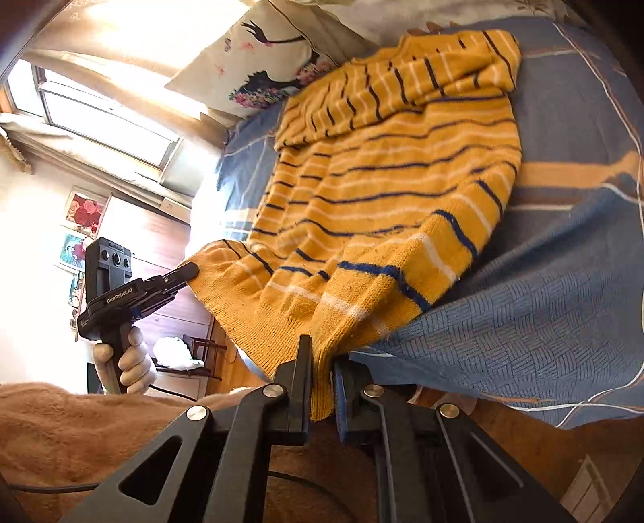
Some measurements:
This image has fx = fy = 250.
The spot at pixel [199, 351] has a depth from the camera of 1.62 metres.
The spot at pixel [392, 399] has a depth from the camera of 0.07 metres.
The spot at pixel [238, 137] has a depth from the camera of 0.56 metres.
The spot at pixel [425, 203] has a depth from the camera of 0.18 metres.
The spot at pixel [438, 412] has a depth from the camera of 0.06 metres.
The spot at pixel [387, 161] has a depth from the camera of 0.23 metres.
